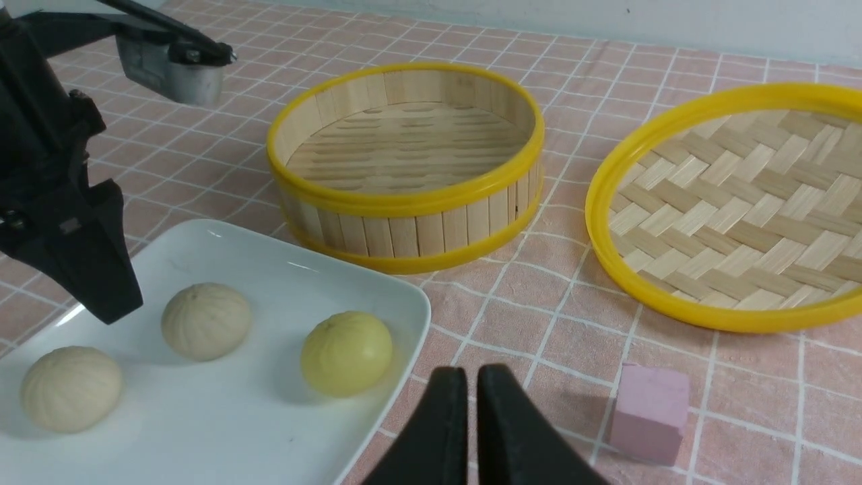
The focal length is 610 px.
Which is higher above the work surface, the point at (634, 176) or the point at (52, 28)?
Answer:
the point at (52, 28)
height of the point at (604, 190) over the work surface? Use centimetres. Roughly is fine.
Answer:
2 cm
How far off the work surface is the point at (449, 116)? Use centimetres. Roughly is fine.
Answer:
3 cm
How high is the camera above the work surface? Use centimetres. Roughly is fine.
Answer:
30 cm
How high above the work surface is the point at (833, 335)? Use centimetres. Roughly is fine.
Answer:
0 cm
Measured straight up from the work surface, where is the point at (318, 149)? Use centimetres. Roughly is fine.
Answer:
3 cm
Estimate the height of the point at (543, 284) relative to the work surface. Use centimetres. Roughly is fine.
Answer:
0 cm
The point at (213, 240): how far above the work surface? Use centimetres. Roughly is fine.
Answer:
2 cm
